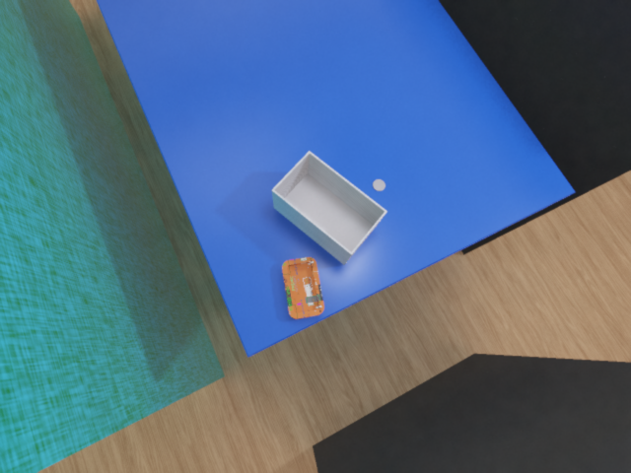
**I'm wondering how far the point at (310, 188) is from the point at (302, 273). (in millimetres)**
Roughly 152 mm.

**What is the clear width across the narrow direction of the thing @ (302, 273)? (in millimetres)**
Roughly 39 mm.

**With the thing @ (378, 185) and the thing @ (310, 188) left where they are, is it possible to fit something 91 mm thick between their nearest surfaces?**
No.

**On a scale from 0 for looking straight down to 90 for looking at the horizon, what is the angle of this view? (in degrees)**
Roughly 17°.

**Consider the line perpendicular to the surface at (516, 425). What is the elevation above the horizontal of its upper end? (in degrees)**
Roughly 0°.

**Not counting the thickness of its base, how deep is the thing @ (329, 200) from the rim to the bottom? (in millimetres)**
Roughly 73 mm.

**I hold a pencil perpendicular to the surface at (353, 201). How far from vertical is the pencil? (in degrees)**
Roughly 90°.

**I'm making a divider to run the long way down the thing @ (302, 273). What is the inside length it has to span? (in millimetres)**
Roughly 77 mm.

